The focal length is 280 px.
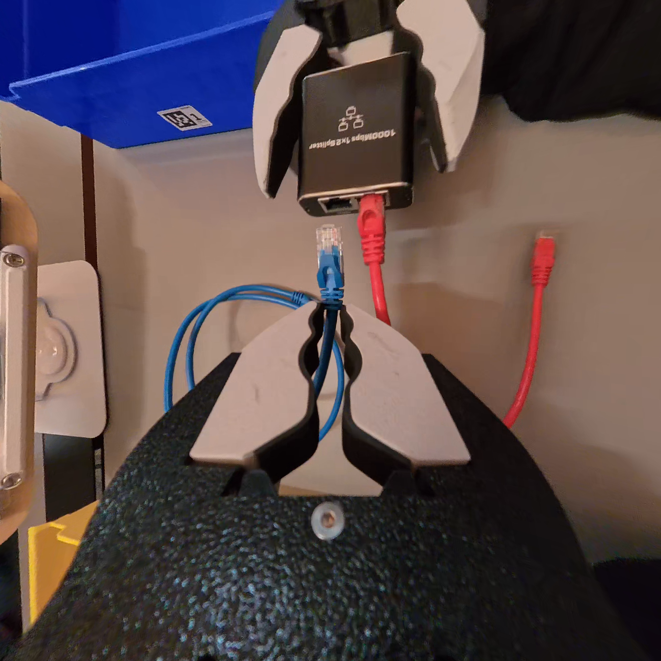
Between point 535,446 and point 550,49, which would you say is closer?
point 550,49

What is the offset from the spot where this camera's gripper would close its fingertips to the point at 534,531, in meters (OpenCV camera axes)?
(0.038, 0.048, -0.092)

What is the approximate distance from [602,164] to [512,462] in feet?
0.866

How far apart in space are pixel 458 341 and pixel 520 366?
5.0 cm

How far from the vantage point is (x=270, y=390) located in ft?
0.261

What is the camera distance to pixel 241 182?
0.948 ft

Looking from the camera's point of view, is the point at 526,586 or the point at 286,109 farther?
the point at 286,109

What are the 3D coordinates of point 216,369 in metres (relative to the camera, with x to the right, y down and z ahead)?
(-0.036, 0.012, 0.087)

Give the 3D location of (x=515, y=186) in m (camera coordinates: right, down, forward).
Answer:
(0.148, -0.115, 0.221)

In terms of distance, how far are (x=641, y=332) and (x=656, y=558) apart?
16.6 cm

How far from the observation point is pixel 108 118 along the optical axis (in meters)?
0.269

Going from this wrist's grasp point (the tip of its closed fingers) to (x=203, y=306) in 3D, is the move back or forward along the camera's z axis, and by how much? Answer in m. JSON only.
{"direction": "forward", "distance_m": 0.150}

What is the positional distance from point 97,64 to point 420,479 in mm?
326

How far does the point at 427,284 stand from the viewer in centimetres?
24.2

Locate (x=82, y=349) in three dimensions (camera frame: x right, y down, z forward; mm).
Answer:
(-318, 25, 355)

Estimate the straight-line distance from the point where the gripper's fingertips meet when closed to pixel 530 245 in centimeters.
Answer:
18.5

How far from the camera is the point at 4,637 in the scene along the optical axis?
165.7 centimetres

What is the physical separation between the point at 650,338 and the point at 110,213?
1.773 ft

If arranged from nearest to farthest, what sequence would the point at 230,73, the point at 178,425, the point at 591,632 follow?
1. the point at 591,632
2. the point at 178,425
3. the point at 230,73

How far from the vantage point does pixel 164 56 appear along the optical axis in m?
0.194

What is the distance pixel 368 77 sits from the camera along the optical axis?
0.120 metres

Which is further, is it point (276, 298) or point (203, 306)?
point (203, 306)

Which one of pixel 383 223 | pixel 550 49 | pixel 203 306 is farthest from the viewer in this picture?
pixel 203 306

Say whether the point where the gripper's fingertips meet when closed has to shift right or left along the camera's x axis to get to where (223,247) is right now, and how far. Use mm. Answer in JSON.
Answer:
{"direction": "left", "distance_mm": 114}

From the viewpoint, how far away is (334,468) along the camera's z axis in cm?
27.1

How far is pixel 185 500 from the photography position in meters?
0.055

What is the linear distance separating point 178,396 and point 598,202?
16.86 inches
